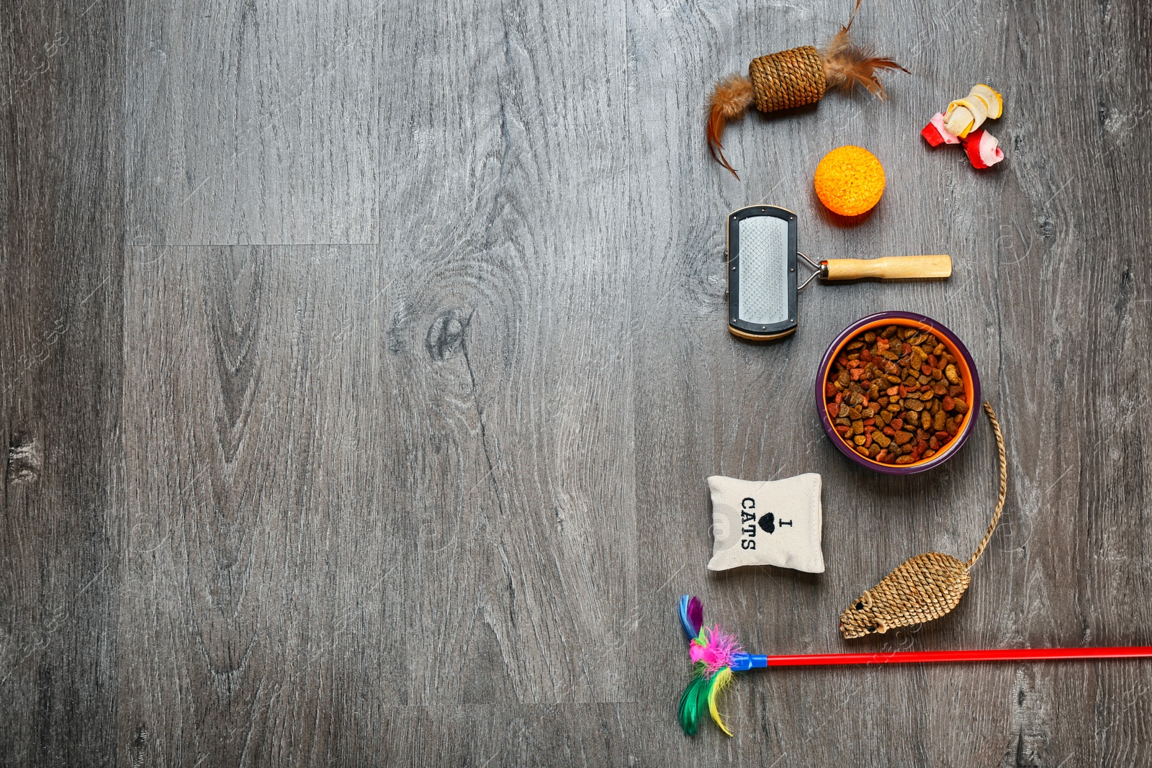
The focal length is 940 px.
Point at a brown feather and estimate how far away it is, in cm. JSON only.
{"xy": [726, 111], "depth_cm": 70.3}
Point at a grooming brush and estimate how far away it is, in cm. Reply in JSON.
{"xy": [777, 272], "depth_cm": 69.5}
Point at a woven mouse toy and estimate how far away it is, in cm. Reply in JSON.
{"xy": [921, 578], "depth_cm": 68.1}
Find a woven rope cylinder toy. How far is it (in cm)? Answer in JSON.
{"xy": [787, 78], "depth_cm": 68.7}
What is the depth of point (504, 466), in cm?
70.5
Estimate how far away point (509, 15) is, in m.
0.719
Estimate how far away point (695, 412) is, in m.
0.706
